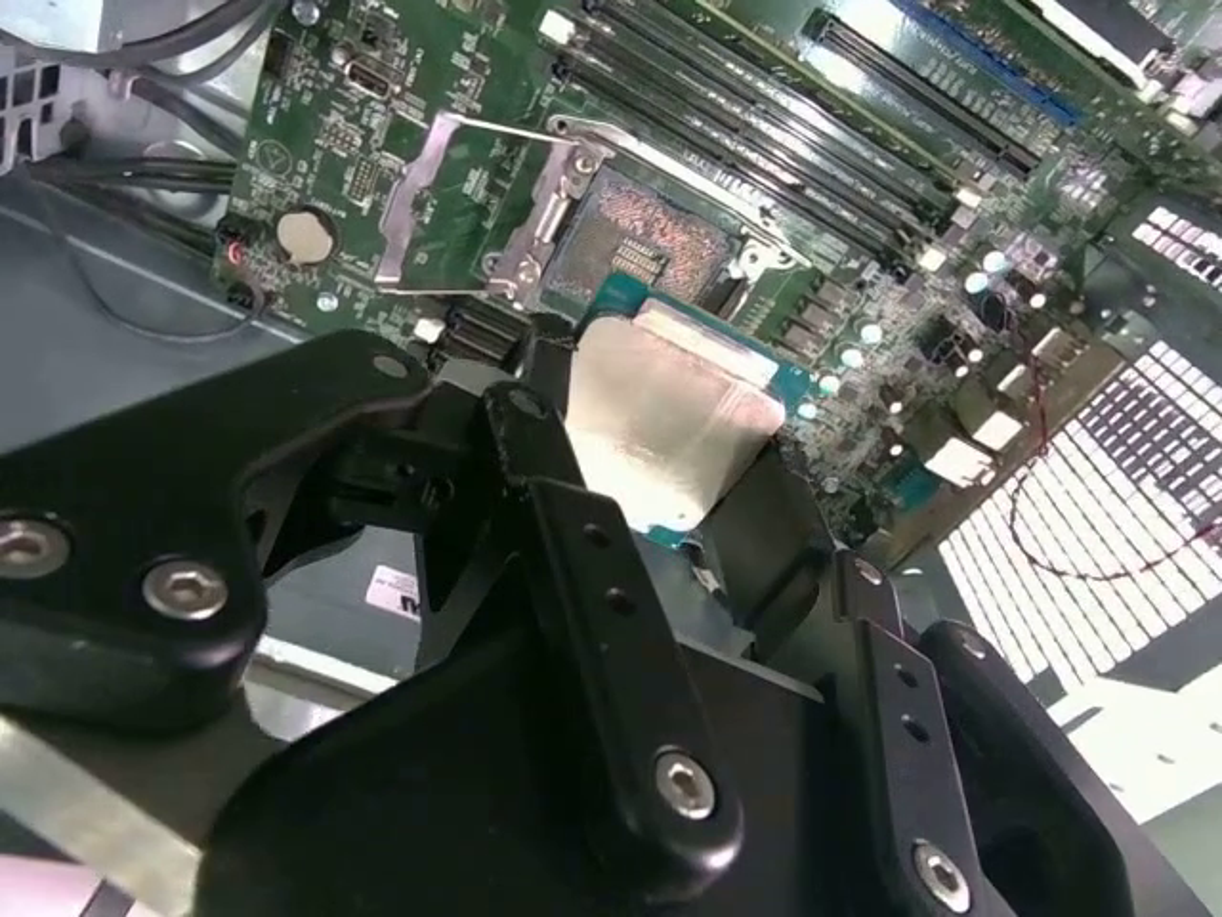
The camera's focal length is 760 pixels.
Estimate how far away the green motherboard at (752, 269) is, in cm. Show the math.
Physical size ≈ 33.4 cm
Opposite edges: (218, 269), (1093, 269)
Size in pixels = 1093 - 218 = 875 px
Distance = focal length * physical size / size in pixels = 760 * 33.4 / 875 = 29.0 cm
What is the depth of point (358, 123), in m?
0.260
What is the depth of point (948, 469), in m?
0.303
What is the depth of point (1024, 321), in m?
0.292
